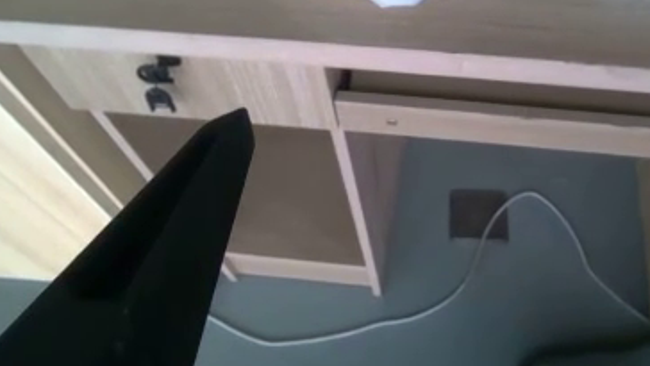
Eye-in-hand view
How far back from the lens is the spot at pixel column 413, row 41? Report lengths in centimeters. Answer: 45.9 centimeters
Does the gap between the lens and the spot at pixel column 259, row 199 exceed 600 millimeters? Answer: yes
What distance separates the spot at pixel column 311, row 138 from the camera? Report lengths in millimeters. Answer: 1130 millimeters
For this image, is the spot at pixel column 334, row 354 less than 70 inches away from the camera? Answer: yes
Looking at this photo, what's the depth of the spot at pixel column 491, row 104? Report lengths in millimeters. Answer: 533 millimeters
